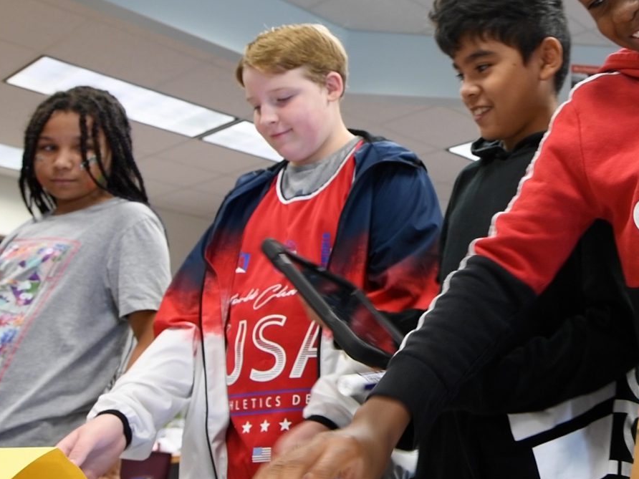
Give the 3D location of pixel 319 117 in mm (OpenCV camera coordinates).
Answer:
(2, -201, 1239)

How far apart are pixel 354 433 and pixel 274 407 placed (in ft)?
1.51

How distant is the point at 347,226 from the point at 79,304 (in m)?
0.53

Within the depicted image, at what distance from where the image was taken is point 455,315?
712mm

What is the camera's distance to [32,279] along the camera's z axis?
1.37 metres

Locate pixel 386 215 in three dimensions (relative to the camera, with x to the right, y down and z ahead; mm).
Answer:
(96, -34, 1078)

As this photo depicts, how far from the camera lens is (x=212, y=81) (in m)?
4.30

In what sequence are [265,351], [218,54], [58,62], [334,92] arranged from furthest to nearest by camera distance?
[58,62], [218,54], [334,92], [265,351]

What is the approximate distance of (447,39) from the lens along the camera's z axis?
45.1 inches

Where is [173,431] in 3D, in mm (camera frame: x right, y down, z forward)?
(-662, 874, 3602)

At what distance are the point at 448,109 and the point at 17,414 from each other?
11.5 ft

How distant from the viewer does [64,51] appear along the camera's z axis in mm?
4116

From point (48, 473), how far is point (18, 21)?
3793mm

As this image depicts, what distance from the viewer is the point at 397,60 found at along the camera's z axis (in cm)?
377

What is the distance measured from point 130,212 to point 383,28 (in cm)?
266

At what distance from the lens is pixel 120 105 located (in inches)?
60.7

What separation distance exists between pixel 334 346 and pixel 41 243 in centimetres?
68

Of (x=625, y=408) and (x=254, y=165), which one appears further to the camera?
(x=254, y=165)

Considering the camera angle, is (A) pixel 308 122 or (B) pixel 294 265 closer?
(B) pixel 294 265

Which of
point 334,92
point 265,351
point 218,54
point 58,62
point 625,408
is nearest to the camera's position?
point 625,408

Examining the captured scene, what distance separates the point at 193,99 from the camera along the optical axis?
4578mm

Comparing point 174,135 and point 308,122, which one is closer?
point 308,122

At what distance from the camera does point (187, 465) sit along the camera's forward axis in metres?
1.15
